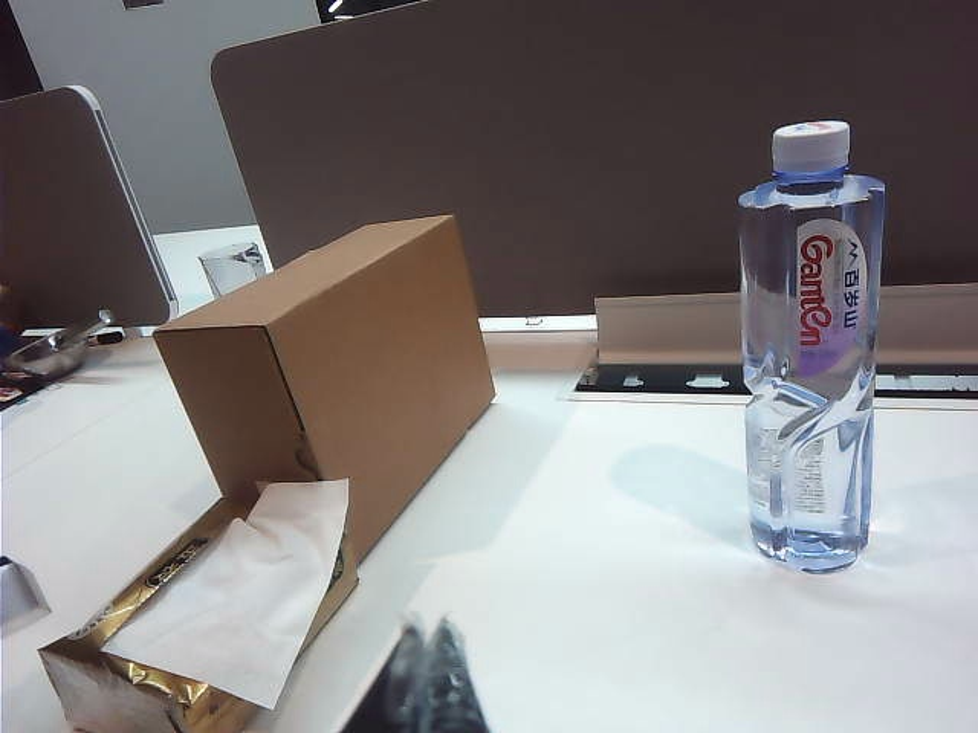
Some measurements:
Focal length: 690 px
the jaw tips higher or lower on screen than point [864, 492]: lower
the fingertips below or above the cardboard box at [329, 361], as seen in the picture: below
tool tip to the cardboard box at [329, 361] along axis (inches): 12
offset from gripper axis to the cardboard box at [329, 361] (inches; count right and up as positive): [-4, -5]
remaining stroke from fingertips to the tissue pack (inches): 6
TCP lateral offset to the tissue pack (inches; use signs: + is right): -6
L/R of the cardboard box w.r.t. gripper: left
